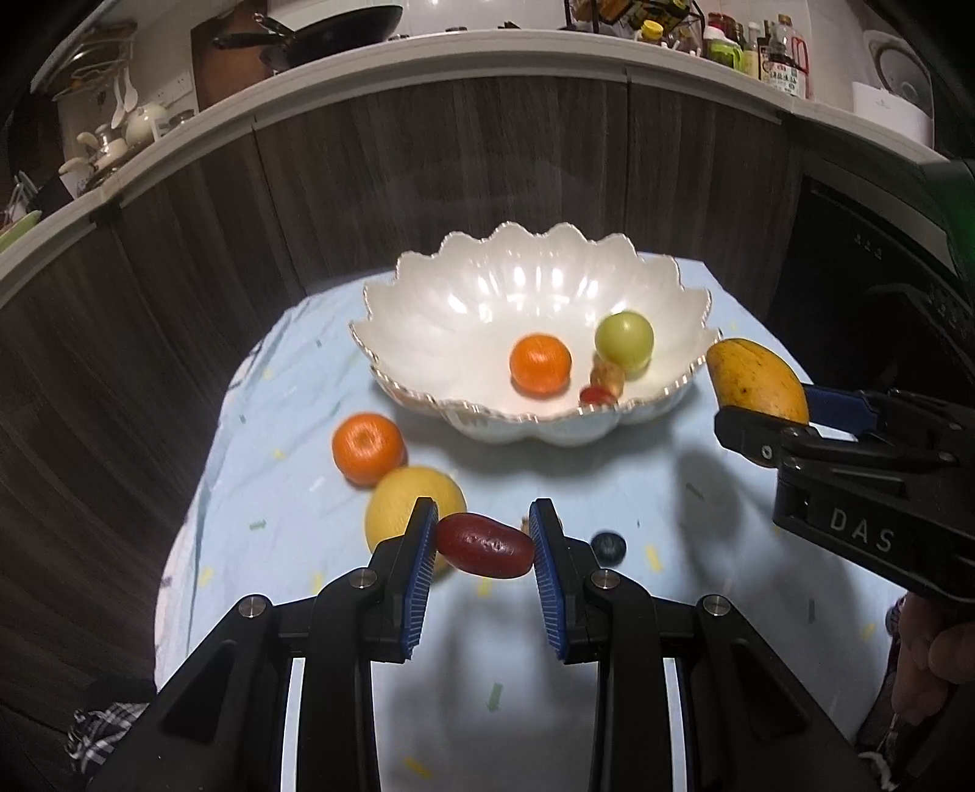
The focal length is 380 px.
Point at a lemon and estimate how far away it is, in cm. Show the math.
Pixel: (397, 490)
Edges: (364, 518), (453, 480)
Apparent size = sqrt((453 - 364)**2 + (518 - 480)**2) = 97 px
Physical size ~ 5.0 cm
Depth = focal length * physical size / apparent size = 380 * 5.0 / 97 = 19.6 cm
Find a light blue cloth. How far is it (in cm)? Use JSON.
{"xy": [275, 521], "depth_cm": 22.1}
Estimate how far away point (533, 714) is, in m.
0.136
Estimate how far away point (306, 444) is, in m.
0.266
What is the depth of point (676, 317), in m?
0.285
